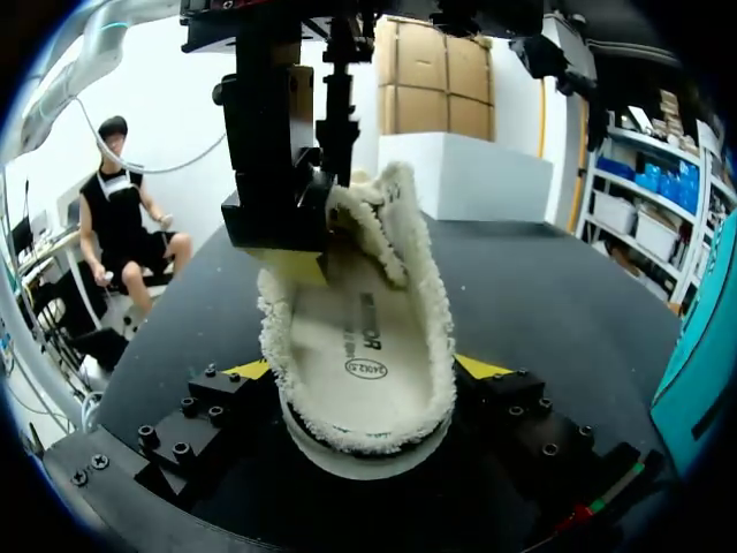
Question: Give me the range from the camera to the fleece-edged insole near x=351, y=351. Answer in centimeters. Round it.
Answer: 10

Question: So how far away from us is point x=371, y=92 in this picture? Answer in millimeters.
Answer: 1200

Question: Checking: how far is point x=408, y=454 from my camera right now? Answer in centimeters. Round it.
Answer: 6

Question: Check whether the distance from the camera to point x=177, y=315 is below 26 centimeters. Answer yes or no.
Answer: Yes.

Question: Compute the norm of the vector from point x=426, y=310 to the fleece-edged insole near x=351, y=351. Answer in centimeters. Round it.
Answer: 4

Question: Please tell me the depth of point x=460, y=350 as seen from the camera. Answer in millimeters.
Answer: 142

